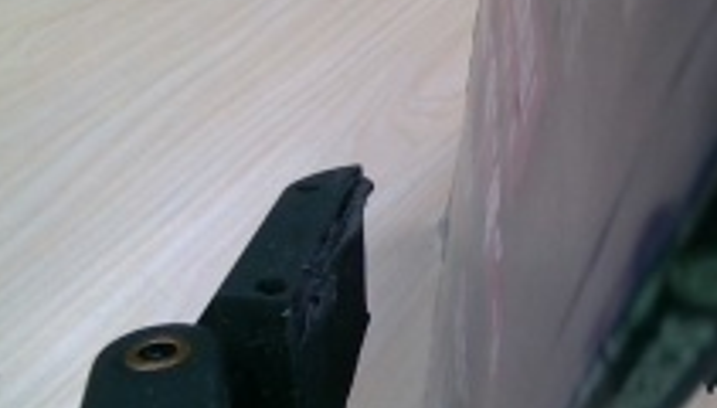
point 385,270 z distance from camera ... 32.3 cm
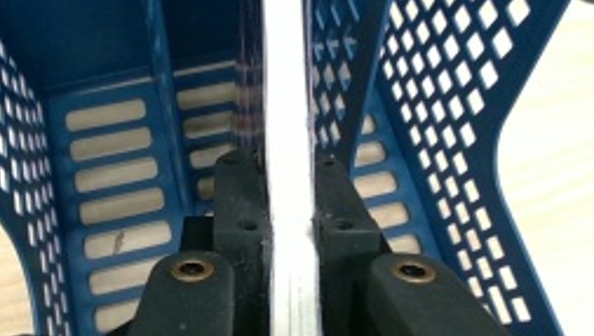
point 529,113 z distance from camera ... 42.2 cm
